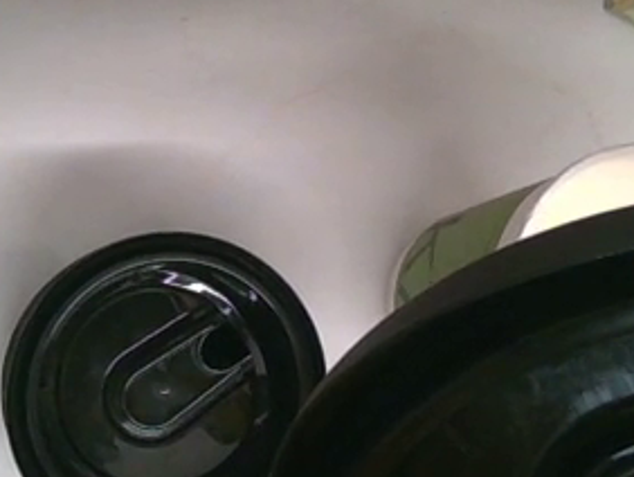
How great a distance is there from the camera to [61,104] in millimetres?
292

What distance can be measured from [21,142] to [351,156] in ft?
0.380

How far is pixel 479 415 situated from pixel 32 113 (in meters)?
0.233

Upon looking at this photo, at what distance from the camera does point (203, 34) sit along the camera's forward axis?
0.309 meters

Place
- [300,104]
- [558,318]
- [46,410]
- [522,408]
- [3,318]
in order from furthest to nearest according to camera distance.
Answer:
[300,104], [3,318], [46,410], [522,408], [558,318]

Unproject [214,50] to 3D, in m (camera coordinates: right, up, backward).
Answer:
(-0.036, 0.066, -0.310)

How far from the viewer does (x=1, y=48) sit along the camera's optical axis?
287 mm

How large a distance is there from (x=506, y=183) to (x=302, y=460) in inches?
10.97

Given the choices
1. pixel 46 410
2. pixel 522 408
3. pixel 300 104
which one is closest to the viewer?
pixel 522 408

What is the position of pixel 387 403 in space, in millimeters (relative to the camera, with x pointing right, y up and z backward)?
(6, -14, -76)

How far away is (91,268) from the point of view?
23.7 cm

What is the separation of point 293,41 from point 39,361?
150 mm

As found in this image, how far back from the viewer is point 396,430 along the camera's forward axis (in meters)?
0.076

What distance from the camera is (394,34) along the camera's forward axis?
0.333 m

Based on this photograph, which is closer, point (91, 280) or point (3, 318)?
point (91, 280)

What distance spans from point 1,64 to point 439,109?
158mm

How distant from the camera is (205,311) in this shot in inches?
10.12

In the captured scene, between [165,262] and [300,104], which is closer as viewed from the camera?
[165,262]

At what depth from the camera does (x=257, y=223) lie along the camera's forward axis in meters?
0.312

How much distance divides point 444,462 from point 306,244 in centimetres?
22.4

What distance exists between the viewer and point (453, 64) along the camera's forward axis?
13.39 inches

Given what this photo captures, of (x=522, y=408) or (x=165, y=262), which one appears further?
(x=165, y=262)

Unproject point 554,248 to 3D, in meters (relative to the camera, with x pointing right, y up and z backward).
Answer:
(0.019, -0.001, -0.073)
